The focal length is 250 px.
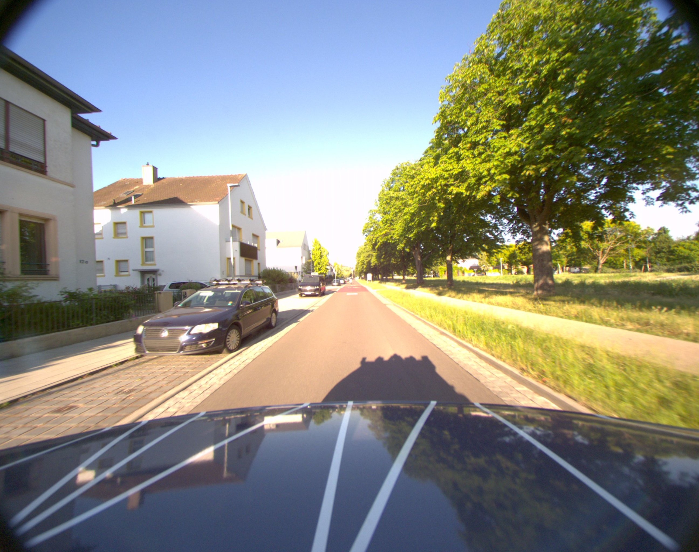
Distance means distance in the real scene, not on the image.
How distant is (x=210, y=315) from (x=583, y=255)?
69.1 metres

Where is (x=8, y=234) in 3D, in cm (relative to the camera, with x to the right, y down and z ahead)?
(-902, -116, 647)

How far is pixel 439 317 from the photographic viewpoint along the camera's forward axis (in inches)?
293

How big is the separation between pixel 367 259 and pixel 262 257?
3688 cm

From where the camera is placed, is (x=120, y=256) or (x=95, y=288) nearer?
(x=95, y=288)

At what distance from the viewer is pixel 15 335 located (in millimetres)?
5433

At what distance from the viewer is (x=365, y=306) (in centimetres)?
1153

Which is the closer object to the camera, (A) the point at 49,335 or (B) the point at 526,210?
(A) the point at 49,335

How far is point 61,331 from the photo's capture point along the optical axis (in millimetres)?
6168

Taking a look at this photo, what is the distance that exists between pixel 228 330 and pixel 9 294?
483 centimetres

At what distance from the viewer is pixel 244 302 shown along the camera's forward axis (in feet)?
22.4

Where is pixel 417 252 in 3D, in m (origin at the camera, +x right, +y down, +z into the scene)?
(8.29, -3.24, 30.62)

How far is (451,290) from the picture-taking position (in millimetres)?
15691

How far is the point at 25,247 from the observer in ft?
25.1

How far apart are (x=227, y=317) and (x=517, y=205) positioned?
13.6 metres

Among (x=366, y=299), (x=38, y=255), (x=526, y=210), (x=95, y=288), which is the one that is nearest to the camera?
(x=38, y=255)

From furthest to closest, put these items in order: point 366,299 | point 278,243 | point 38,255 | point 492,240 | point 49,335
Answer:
point 278,243 → point 492,240 → point 366,299 → point 38,255 → point 49,335

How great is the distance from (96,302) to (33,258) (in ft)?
10.7

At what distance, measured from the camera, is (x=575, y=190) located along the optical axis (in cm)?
975

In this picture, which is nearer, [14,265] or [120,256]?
[14,265]

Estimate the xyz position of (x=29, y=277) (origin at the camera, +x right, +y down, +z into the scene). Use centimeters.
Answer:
(-915, -4, 700)

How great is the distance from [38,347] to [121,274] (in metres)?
17.2

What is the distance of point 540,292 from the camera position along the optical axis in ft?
34.0
